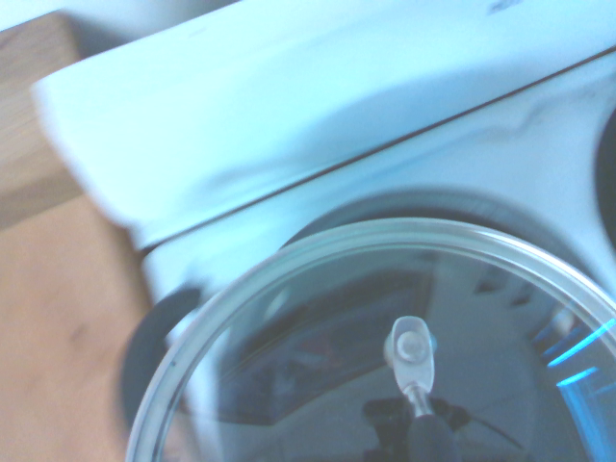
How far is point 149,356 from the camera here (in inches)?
9.61

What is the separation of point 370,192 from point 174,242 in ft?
0.41

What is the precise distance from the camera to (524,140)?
0.37 m

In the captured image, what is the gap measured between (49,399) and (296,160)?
0.19 meters

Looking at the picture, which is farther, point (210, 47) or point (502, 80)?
point (502, 80)

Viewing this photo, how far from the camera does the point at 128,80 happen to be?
269 mm

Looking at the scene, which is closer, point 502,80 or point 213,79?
point 213,79

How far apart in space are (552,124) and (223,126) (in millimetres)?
212

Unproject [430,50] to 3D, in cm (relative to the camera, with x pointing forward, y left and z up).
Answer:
(30.9, -6.4, 9.2)

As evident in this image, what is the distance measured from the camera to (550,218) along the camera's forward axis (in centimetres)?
35.7

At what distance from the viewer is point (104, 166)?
286 millimetres

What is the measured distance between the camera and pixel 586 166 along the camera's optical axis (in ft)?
1.20

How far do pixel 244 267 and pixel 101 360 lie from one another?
0.10 metres

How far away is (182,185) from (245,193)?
45 millimetres

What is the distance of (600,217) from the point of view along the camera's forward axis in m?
0.36

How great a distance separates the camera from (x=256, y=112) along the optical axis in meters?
0.30

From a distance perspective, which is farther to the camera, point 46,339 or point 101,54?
point 46,339

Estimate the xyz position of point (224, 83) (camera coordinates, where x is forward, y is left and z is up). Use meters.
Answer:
(0.276, 0.040, 0.067)

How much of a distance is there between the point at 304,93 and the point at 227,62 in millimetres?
45

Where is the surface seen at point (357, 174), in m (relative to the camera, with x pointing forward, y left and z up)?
(0.364, -0.030, 0.032)

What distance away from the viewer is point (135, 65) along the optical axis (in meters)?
0.27
